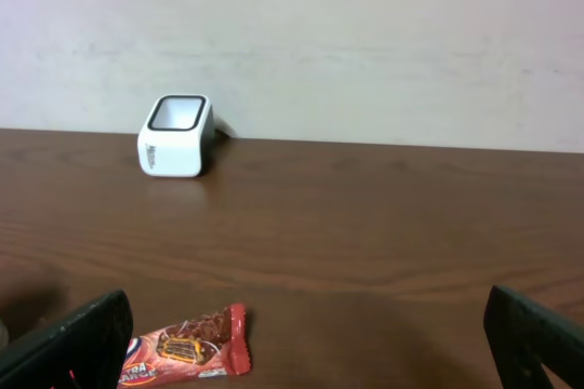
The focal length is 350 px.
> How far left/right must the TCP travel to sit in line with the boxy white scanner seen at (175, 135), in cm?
left: 17.4cm
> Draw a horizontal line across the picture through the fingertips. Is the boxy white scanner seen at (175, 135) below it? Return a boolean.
false
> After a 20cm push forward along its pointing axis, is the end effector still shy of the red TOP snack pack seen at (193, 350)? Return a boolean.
false
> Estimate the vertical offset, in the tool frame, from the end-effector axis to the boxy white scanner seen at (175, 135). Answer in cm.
down: 5.3cm
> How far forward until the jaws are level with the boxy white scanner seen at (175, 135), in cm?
38.7cm
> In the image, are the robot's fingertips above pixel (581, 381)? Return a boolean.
true
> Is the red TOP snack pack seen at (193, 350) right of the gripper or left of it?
left
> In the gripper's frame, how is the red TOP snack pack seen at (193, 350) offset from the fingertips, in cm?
left: 7.8cm, then down: 13.1cm, then forward: 10.5cm
